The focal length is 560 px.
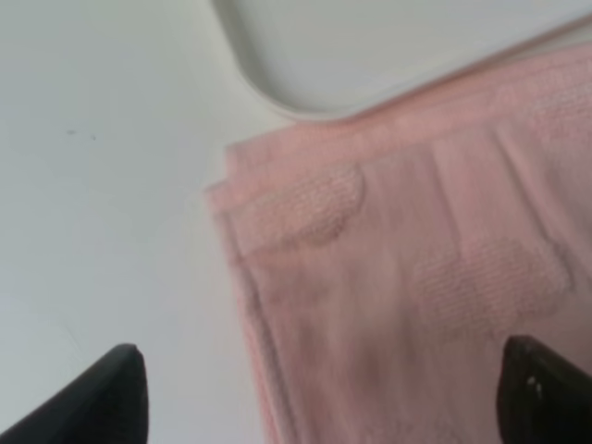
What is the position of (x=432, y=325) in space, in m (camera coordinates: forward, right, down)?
(0.189, 0.046, 0.035)

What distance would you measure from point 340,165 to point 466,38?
6.8 cm

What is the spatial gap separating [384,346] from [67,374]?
109mm

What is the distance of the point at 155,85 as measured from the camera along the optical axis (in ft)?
0.714

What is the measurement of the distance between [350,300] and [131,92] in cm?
11.5

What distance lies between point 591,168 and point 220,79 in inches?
5.42

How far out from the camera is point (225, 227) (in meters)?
0.202

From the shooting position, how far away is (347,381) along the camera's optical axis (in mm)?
187

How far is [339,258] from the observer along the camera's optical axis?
19.7 cm

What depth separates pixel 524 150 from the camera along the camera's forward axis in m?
0.200

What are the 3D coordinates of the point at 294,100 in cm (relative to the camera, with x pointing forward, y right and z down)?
(21.2, 0.0, -4.5)

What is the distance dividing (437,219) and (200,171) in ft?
0.288

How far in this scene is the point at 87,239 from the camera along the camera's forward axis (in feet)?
0.674

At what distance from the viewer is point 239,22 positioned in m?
0.221

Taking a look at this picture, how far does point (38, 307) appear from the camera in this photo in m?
0.201

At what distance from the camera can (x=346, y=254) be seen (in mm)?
197

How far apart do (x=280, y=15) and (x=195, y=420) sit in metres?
0.153

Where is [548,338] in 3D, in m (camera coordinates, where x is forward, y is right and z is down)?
(0.186, 0.083, 0.039)
